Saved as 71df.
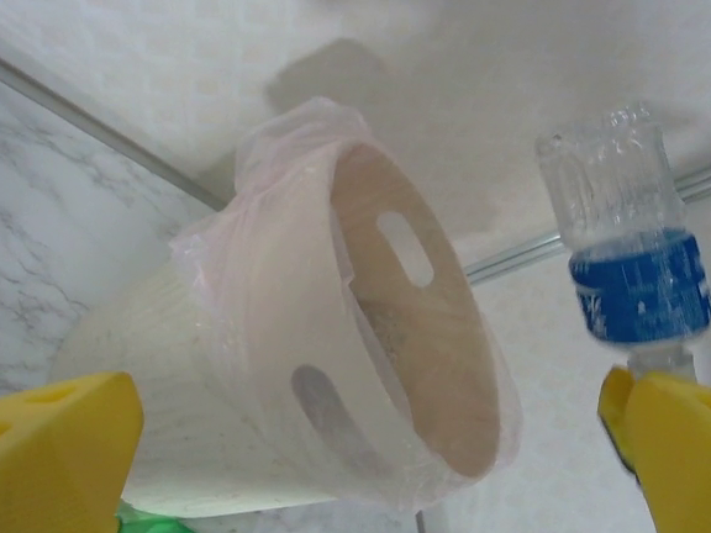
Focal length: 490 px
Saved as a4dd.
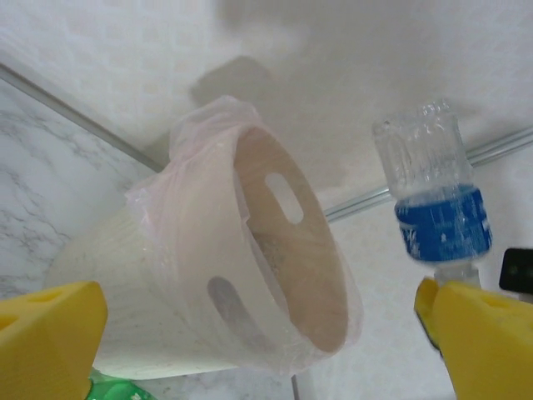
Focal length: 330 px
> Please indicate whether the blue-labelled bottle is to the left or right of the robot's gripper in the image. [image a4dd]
right
